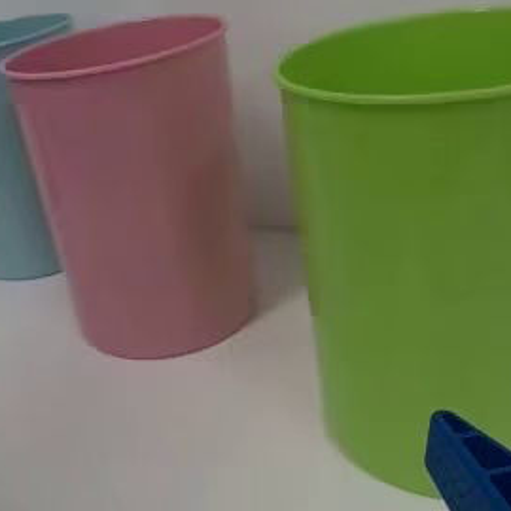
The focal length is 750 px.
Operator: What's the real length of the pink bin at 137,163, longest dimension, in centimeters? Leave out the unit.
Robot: 25.1
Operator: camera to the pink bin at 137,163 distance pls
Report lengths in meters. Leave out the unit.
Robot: 0.460
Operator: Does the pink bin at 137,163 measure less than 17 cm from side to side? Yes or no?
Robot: yes
